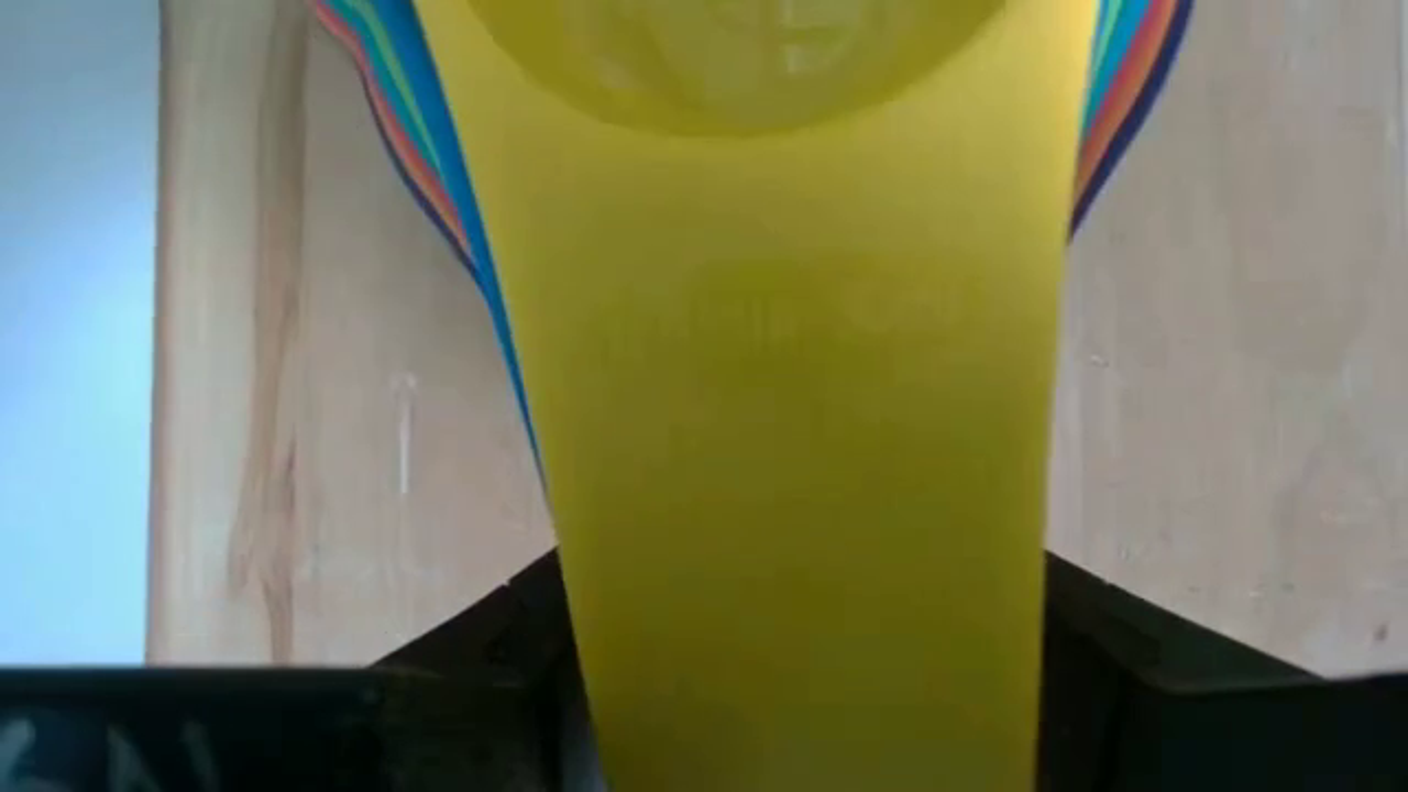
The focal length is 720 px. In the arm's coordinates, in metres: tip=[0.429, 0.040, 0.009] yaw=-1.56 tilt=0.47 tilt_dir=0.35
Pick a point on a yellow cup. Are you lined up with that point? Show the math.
Yellow cup: pixel (793, 507)
Where the gripper would land: (775, 522)
Error right in the image ≈ 0.005 m
Error up in the image ≈ 0.006 m
Image right, in the arm's axes = (cos(yaw), sin(yaw)) = (cos(-1.56), sin(-1.56)) = (0.011, -1.000)
Image up, in the arm's axes = (-sin(yaw), cos(yaw)) = (1.000, 0.011)
Move = error right × image right + error up × image up = 0.005 × (0.011, -1.000) + 0.006 × (1.000, 0.011) = (0.006, -0.005) m
Goal = tip + move = (0.429, 0.040) + (0.006, -0.005) = (0.435, 0.035) m
Distance to move = √(0.006² + (-0.005)²) = 0.008 m
Lined up (within 0.02 m)? 0.008 < 0.02, so yes
